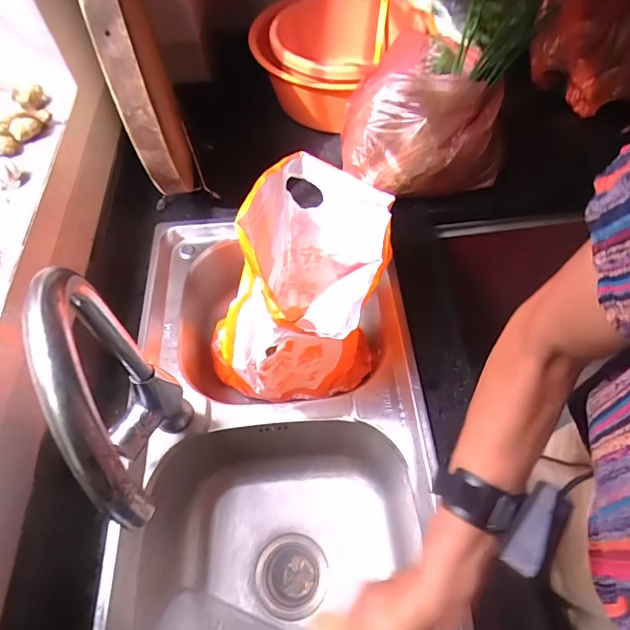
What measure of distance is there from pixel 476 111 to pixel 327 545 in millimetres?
722

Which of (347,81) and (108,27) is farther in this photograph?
(347,81)

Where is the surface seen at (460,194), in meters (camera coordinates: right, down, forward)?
(0.260, -0.215, 0.794)

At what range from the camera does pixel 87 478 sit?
0.25 meters

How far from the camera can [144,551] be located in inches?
21.71

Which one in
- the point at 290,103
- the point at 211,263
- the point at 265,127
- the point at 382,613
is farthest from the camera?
the point at 265,127

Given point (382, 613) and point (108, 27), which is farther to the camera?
point (108, 27)

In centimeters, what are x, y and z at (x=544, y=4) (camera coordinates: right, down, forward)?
(35.3, -47.8, 68.3)

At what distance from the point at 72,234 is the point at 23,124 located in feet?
0.59

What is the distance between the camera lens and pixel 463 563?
355 mm

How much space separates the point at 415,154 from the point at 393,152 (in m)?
0.04

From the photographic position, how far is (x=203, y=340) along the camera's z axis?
0.84m

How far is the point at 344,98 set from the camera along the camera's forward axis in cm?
80.4

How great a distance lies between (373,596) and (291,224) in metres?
0.50

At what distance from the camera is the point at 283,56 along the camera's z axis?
82.3 cm

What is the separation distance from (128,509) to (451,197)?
709mm

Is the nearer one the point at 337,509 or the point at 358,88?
the point at 337,509

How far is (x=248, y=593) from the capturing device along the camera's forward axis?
65.9 centimetres

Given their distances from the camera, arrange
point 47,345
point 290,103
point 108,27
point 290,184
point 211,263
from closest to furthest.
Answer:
point 47,345 → point 108,27 → point 290,184 → point 211,263 → point 290,103

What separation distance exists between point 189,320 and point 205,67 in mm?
538

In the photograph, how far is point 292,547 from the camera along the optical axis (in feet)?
2.28

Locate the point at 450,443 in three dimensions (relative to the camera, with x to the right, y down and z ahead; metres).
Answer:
(0.181, 0.171, 0.595)

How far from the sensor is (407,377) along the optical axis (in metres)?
0.64
